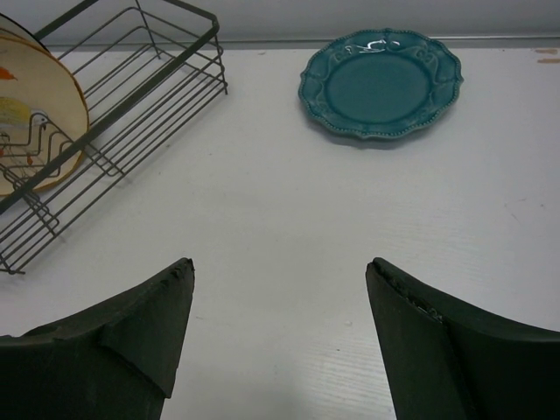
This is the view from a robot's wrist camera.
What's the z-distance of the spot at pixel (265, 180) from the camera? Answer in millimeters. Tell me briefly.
Approximately 417 mm.
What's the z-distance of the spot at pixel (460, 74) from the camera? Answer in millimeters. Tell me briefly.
Approximately 413 mm.
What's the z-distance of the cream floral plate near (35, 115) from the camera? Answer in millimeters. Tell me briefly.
Approximately 431 mm.
